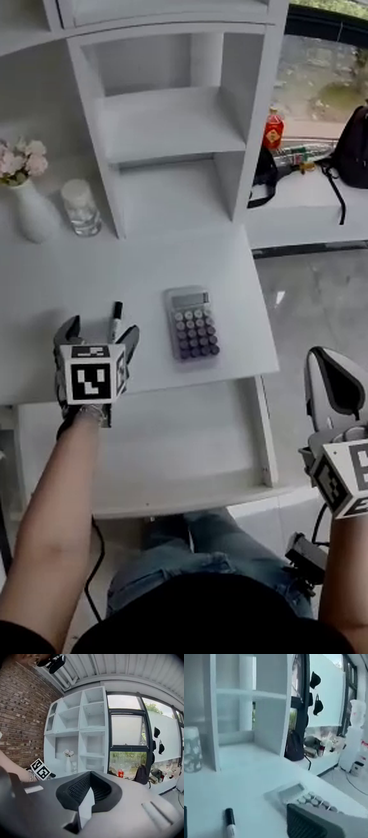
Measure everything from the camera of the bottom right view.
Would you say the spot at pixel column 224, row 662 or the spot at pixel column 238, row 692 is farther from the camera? The spot at pixel column 224, row 662
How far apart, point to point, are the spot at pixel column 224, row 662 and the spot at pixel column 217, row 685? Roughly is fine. 14 cm
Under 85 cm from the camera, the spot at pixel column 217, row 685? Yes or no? Yes
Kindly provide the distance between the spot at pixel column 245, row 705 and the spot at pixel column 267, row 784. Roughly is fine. 50 cm
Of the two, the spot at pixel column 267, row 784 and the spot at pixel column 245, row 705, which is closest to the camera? The spot at pixel column 267, row 784
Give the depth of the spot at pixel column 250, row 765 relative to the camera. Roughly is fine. 37 cm
